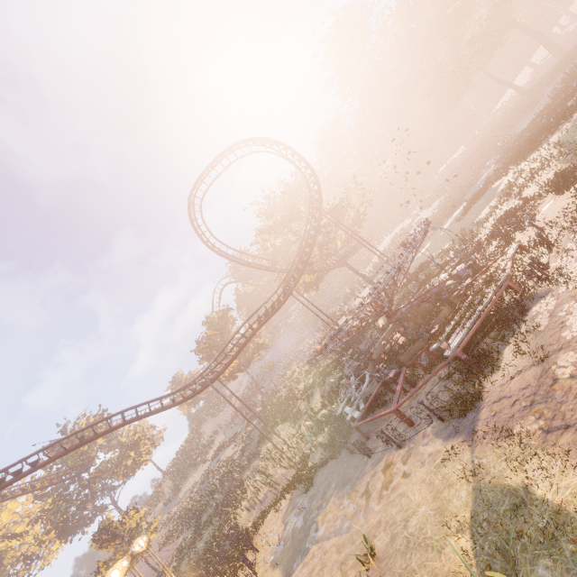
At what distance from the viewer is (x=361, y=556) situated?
737 centimetres

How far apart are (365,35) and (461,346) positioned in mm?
72105

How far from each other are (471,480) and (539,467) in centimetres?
149

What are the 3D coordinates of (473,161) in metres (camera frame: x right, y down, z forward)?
(29.38, -20.09, 45.75)

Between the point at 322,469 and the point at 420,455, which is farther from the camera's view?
the point at 322,469

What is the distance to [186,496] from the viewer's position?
137 ft

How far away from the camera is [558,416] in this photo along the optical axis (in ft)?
18.9

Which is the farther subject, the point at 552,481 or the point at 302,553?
the point at 302,553

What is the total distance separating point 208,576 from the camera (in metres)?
19.6

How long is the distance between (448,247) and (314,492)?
2083 cm

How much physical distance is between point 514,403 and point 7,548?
58.8 metres

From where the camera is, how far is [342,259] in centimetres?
3903

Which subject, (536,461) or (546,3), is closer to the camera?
(536,461)

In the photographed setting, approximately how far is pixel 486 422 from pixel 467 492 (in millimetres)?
1784

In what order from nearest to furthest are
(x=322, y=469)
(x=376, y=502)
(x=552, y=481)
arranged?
(x=552, y=481) < (x=376, y=502) < (x=322, y=469)

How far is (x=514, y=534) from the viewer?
4.95 metres

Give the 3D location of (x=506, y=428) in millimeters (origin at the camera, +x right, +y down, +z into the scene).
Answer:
(4947, 3185, 6555)

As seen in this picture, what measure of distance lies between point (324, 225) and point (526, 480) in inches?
1195

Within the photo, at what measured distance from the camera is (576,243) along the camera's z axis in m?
9.28

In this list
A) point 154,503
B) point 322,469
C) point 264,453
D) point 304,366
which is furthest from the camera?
point 154,503

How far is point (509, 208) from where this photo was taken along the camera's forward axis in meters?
18.3

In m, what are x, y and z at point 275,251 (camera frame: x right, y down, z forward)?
(-1.85, -5.28, 40.72)

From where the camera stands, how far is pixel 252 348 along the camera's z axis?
1863 inches
